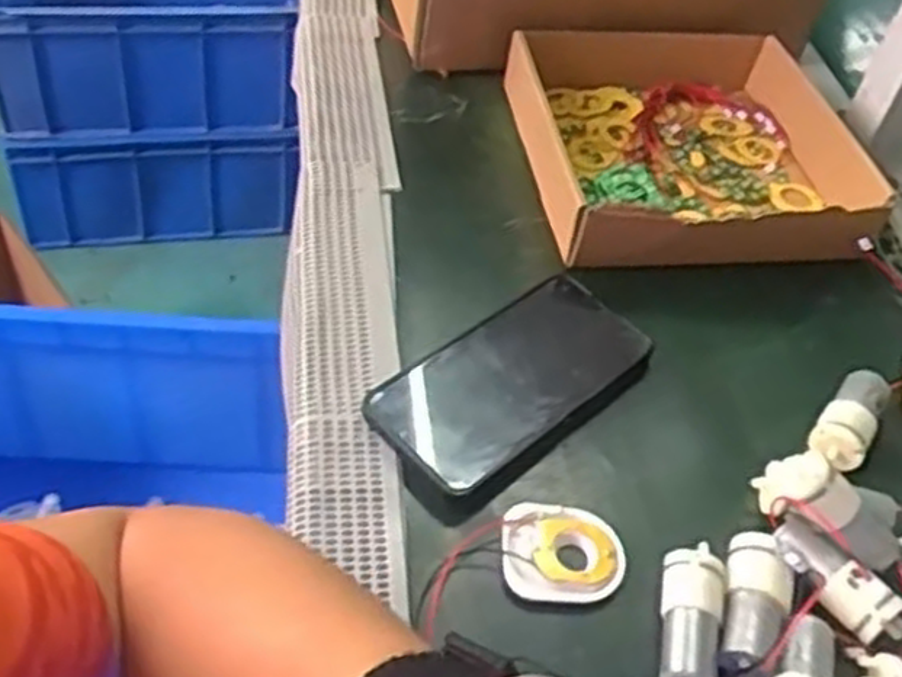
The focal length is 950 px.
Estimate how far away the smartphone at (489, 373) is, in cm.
52.7
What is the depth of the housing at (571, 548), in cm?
46.0
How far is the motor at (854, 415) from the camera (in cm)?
52.2
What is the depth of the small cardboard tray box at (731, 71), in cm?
67.4
